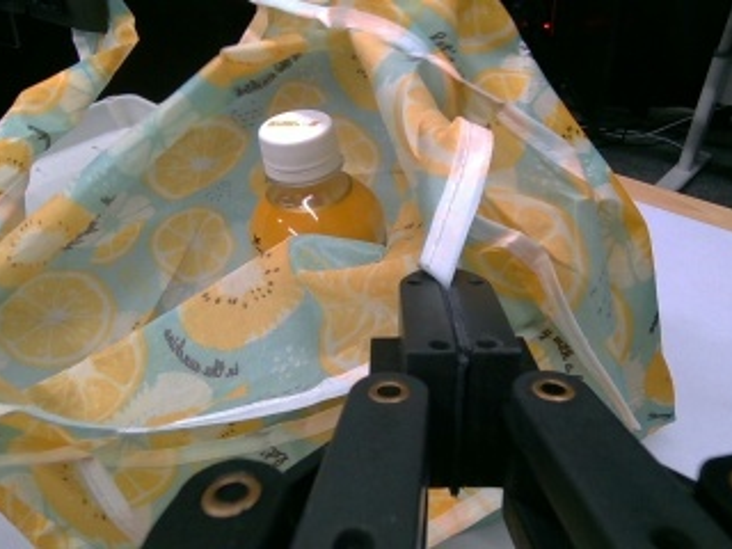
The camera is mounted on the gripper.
Pixel (536, 460) or pixel (412, 312), which one's closer?
Answer:
Pixel (536, 460) is the nearer one.
distance from camera to pixel (403, 124), in meters? Roughly is fine.
Answer:
Its depth is about 0.13 m.
What's the camera's distance to pixel (364, 472), in meters? Roughly is fine.
Answer:
Looks like 0.05 m.
quick check: pixel (14, 417) or pixel (481, 422) closer to cam?
Answer:
Pixel (481, 422) is closest.
